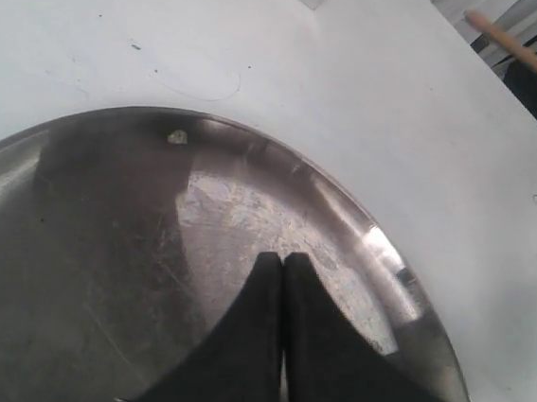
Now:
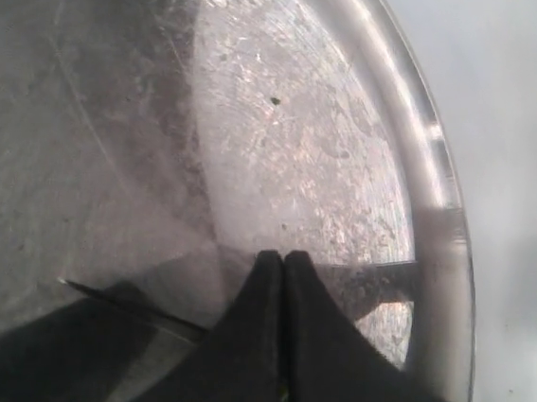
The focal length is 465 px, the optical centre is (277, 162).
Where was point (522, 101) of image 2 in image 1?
[460, 185]
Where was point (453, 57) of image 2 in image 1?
[387, 178]
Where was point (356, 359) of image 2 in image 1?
on the gripper
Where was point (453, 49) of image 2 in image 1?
[385, 172]
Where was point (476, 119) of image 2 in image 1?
[424, 221]
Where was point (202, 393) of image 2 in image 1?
on the gripper
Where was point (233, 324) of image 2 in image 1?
on the gripper
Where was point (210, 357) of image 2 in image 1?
on the gripper
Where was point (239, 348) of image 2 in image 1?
on the gripper
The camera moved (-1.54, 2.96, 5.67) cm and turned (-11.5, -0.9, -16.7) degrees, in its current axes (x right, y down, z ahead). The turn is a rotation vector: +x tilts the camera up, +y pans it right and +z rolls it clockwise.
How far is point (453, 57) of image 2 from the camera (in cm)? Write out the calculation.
Same point in image 1: (387, 178)
Lens distortion: small
With the camera's turn undone = (387, 178) rotated by (11.5, 0.9, 16.7) degrees = (400, 118)
Parallax in y = 118 - 57 = 61 px
Pixels from centre = 118 - 162 = -44 px
Depth = (focal length · move down - pixels from centre · move ahead) / parallax = (465 · 2.96 - (-44) · 5.67) / 61 = (1376.4 - (-249.48)) / 61 = 1625.88 / 61 = 26.7 cm
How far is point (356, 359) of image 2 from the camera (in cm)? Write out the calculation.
Same point in image 1: it moves with the camera, so can't triangulate
Depth by eye ≈ 7.1 cm
